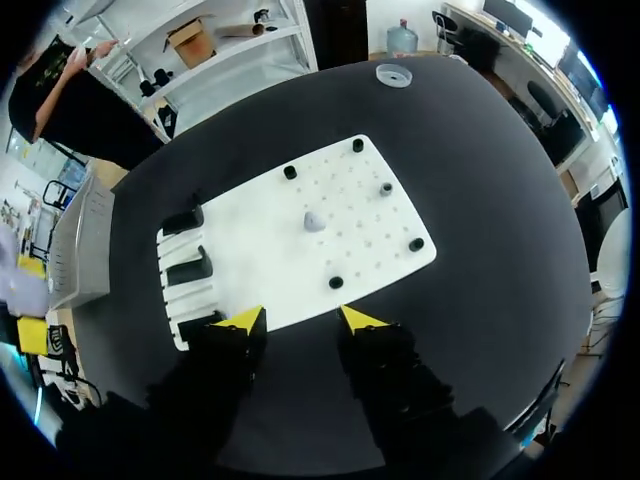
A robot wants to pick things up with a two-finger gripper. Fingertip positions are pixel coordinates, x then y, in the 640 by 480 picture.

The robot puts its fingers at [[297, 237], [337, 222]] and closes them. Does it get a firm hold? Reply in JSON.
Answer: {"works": true}

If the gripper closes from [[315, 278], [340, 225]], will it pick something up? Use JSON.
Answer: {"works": false, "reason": "slips"}

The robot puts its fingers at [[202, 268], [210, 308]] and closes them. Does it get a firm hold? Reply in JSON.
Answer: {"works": false, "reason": "finger_hits_object"}

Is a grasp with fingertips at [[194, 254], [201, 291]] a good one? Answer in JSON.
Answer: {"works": true}

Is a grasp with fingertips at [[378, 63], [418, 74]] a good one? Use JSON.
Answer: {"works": false, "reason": "slips"}

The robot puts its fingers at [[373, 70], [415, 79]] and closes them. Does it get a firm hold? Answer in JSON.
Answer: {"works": true}

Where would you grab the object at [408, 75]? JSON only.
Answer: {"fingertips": [[372, 68], [417, 80]]}

